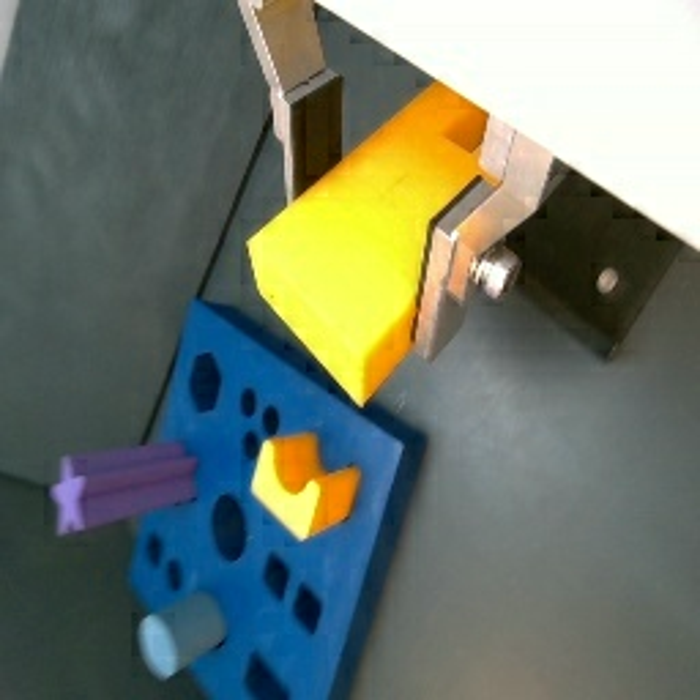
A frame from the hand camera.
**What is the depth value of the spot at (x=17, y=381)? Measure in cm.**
Roughly 45.0 cm.

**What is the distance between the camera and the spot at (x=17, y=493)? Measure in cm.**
Looks like 47.8 cm.

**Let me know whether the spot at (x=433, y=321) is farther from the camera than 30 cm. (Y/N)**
N

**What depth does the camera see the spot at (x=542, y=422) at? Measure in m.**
Roughly 0.286 m from the viewpoint.

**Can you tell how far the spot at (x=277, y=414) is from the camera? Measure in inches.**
Looks like 14.3 in.

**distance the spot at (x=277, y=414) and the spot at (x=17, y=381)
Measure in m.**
About 0.302 m.

